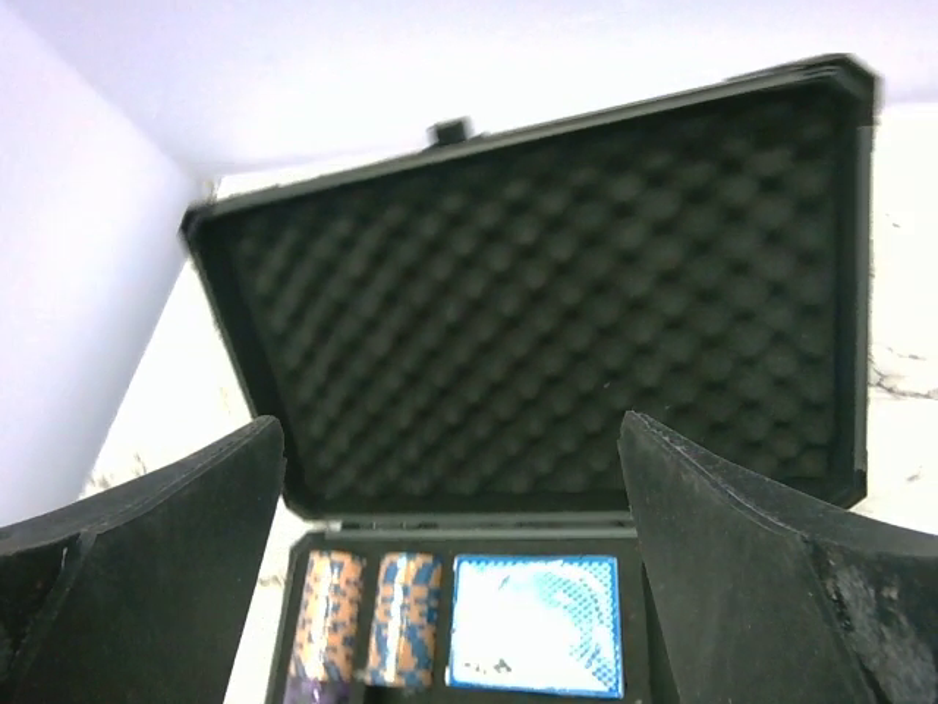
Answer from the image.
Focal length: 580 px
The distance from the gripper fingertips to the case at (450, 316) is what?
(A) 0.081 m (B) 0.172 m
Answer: (B) 0.172 m
